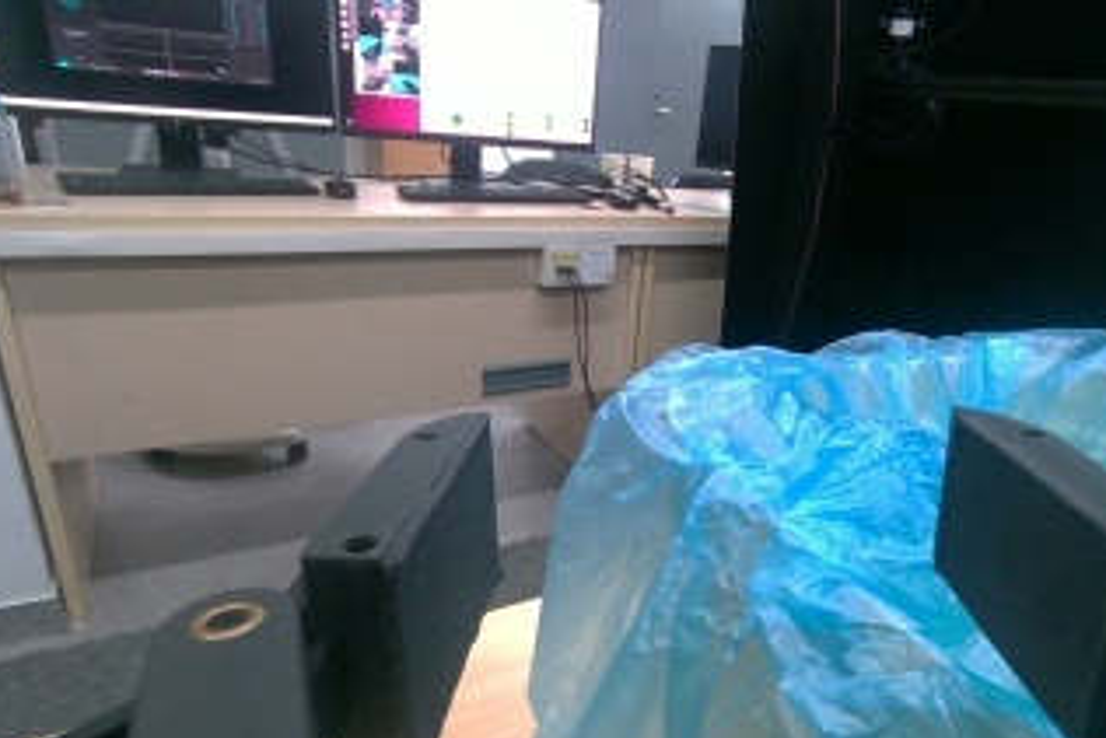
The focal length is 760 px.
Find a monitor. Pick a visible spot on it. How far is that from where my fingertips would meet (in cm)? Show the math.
Where the fingertips would meet: pixel (707, 470), depth ≈ 11.4 cm
Monitor: pixel (467, 75), depth ≈ 170.0 cm
Forward = object depth - fingertip depth = 170.0 - 11.4 = 158.6 cm
Right of the fingertips ≈ -40.4 cm
Down from the fingertips ≈ -78.3 cm
Straight-line distance = √(forward² + right² + down²) = √(158.6² + (-40.4)² + (-78.3)²) = 181.4 cm
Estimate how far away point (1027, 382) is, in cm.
23.2
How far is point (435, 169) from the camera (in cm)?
193.4
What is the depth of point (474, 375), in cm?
161.6
